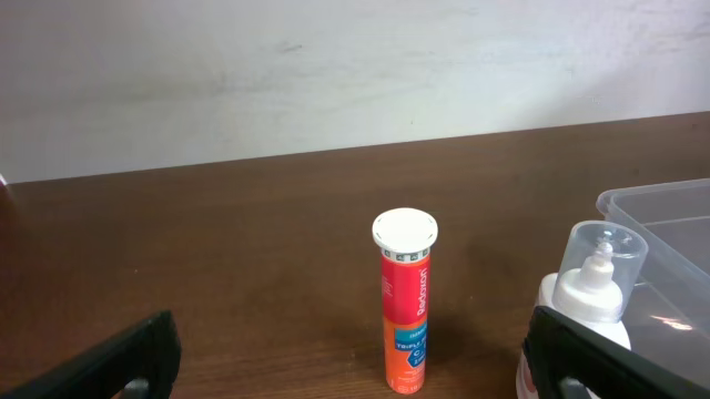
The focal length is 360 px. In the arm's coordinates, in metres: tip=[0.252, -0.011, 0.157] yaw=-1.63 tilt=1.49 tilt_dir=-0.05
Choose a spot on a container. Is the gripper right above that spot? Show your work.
Container: pixel (661, 210)
Spot straight below the gripper: below the image
Error right in the image ≈ 0.223 m
Error up in the image ≈ 0.161 m
Image right, in the arm's axes = (cos(yaw), sin(yaw)) = (cos(-1.63), sin(-1.63)) = (-0.059, -0.998)
Image up, in the arm's axes = (-sin(yaw), cos(yaw)) = (0.998, -0.059)
Move = error right × image right + error up × image up = 0.223 × (-0.059, -0.998) + 0.161 × (0.998, -0.059) = (0.148, -0.232) m
New position = tip + move = (0.252, -0.011) + (0.148, -0.232) = (0.400, -0.243) m
Length of the move = √(0.148² + (-0.232)²) = 0.275 m
Lined up (within 0.02 m)? 0.275 ≥ 0.02, so no
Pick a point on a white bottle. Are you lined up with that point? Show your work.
White bottle: pixel (585, 292)
Spot straight below the gripper: below the image
Error right in the image ≈ 0.115 m
Error up in the image ≈ 0.072 m
Image right, in the arm's axes = (cos(yaw), sin(yaw)) = (cos(-1.63), sin(-1.63)) = (-0.059, -0.998)
Image up, in the arm's axes = (-sin(yaw), cos(yaw)) = (0.998, -0.059)
Move = error right × image right + error up × image up = 0.115 × (-0.059, -0.998) + 0.072 × (0.998, -0.059) = (0.065, -0.119) m
New position = tip + move = (0.252, -0.011) + (0.065, -0.119) = (0.317, -0.130) m
Length of the move = √(0.065² + (-0.119)²) = 0.136 m
Lined up (within 0.02 m)? 0.136 ≥ 0.02, so no
